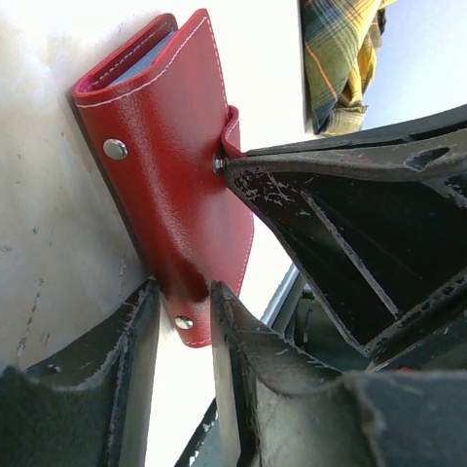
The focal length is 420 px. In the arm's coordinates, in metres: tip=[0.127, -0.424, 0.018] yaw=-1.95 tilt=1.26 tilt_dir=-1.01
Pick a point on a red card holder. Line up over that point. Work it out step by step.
Red card holder: at (165, 119)
Where the gripper would land: (180, 288)
Error right in the image ≈ -0.027 m
Error up in the image ≈ 0.052 m
Image right, in the arm's axes = (cos(yaw), sin(yaw)) = (cos(-1.95), sin(-1.95)) = (-0.370, -0.929)
Image up, in the arm's axes = (-sin(yaw), cos(yaw)) = (0.929, -0.370)
Move = error right × image right + error up × image up = -0.027 × (-0.370, -0.929) + 0.052 × (0.929, -0.370) = (0.058, 0.006) m
Target = tip + move = (0.127, -0.424) + (0.058, 0.006) = (0.185, -0.418) m
Length of the move = √(0.058² + 0.006²) = 0.058 m
Lined up already (within 0.02 m)? 0.058 ≥ 0.02, so no
